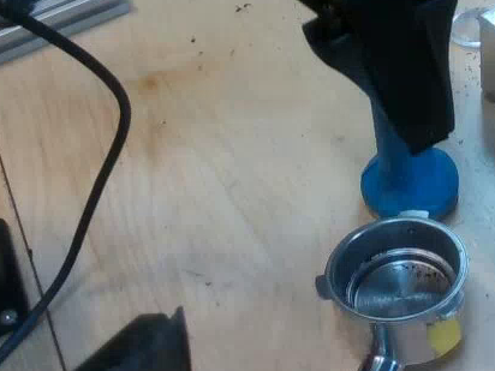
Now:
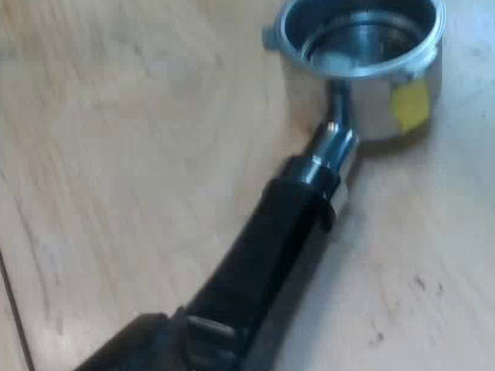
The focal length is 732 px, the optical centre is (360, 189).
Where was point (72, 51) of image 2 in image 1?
[153, 287]
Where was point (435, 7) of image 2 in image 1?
[459, 250]
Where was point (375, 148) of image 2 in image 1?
[417, 367]
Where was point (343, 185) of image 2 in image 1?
out of view
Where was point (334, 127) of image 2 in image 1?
[380, 358]
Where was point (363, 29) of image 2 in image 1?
[398, 264]
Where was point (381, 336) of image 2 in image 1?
out of view
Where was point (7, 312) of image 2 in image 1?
out of view
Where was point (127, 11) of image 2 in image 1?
[198, 247]
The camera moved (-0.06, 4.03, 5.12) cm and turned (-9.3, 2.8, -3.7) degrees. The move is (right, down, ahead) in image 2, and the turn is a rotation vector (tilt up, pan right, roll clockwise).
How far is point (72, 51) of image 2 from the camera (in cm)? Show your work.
In image 1: (153, 287)
Lens distortion: small
Corrected for the turn = (153, 287) rotated by (9.3, -2.8, 3.7) degrees = (113, 153)
Parallax in y = 153 − 51 = 102 px
Pixels from centre = 153 − 189 = -36 px
Depth = (focal length × move down − pixels from centre × move ahead) / parallax = (732 × 4.03 − (-36) × 5.12) / 102 = (2949.96 − (-184.32)) / 102 = 3134.28 / 102 = 30.7 cm
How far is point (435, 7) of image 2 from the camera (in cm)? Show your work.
In image 1: (459, 250)
Lens distortion: small
Corrected for the turn = (459, 250) rotated by (9.3, -2.8, 3.7) degrees = (422, 136)
Parallax in y = 136 − 7 = 129 px
Pixels from centre = 136 − 189 = -53 px
Depth = (focal length × move down − pixels from centre × move ahead) / parallax = (732 × 4.03 − (-53) × 5.12) / 129 = (2949.96 − (-271.36)) / 129 = 3221.32 / 129 = 25.0 cm
